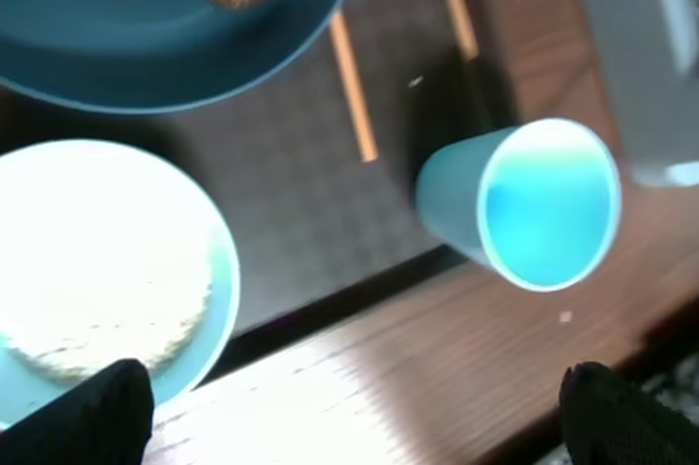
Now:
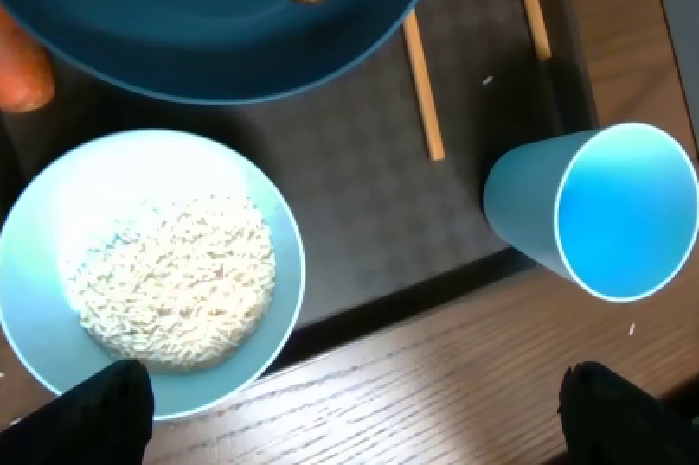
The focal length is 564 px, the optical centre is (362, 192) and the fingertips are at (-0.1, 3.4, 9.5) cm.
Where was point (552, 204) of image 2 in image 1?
[476, 202]
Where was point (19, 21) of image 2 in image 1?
out of view
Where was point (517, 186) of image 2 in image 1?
[445, 185]
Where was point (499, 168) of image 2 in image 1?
[429, 167]
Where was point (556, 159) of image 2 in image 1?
[479, 158]
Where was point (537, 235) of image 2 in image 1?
[466, 232]
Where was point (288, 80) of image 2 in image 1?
[214, 85]
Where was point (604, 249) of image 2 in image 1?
[532, 242]
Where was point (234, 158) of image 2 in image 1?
[161, 165]
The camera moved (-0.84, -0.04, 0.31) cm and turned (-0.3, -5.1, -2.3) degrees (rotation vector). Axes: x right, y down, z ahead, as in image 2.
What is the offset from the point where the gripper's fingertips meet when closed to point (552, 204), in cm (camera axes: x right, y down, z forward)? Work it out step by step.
Match in image 1: (476, 202)
Lens distortion: small
Corrected for the turn = (476, 202) rotated by (0.3, 5.1, 2.3) degrees = (529, 205)
Shift in x = 529 - 552 = -23 px
Pixels from centre = 529 - 362 = 167 px
Depth = (focal length · move right - pixels from centre · move ahead) / shift = (564 · (-0.84) - 167 · 0.31) / (-23) = (-473.76 - 51.77) / (-23) = -525.53 / (-23) = 22.8 cm
Right of the camera = (x - centre x) · depth / focal length = (552 - 362) · 22.8 / 564 = 7.7 cm
Down from the camera = (y - centre y) · depth / focal length = (204 - 192) · 22.8 / 564 = 0.5 cm
Offset = (right, down, depth) - fingertips = (7.7, 0.5, 22.8) - (-0.1, 3.4, 9.5) = (7.8, -2.9, 13.3) cm
Would closing now pinch that exact spot? no
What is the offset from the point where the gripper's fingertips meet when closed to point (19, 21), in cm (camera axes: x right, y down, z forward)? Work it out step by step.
Match in image 1: out of view, so can't triangulate
Depth ≈ 20.5 cm
Right of the camera ≈ -12.6 cm
Down from the camera ≈ -6.3 cm
Offset = (right, down, depth) - fingertips = (-12.6, -6.3, 20.5) - (-0.1, 3.4, 9.5) = (-12.5, -9.7, 11.0) cm
Would closing now pinch that exact spot? no
